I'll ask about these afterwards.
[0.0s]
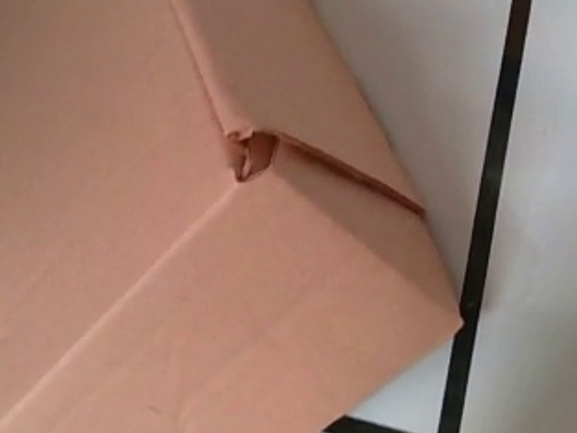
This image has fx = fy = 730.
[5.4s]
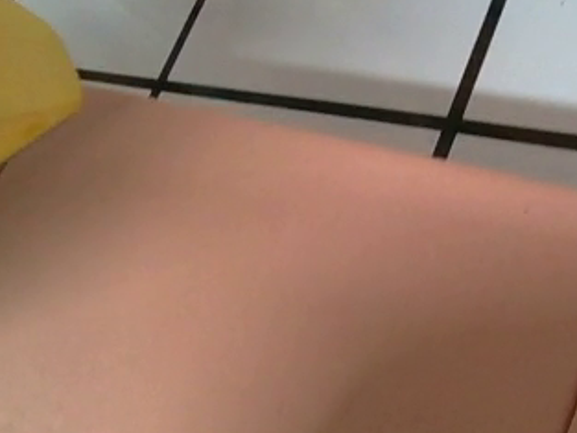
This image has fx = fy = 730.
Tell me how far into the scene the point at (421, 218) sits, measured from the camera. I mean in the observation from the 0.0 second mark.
approx. 12 cm

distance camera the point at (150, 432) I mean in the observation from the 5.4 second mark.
approx. 13 cm

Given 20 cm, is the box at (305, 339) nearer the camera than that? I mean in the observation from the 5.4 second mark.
yes

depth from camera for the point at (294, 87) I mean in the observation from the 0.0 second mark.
approx. 12 cm

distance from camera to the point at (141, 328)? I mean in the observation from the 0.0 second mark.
approx. 11 cm

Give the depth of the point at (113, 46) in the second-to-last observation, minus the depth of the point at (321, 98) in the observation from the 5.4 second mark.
-7 cm

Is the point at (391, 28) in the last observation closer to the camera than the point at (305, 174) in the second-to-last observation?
no

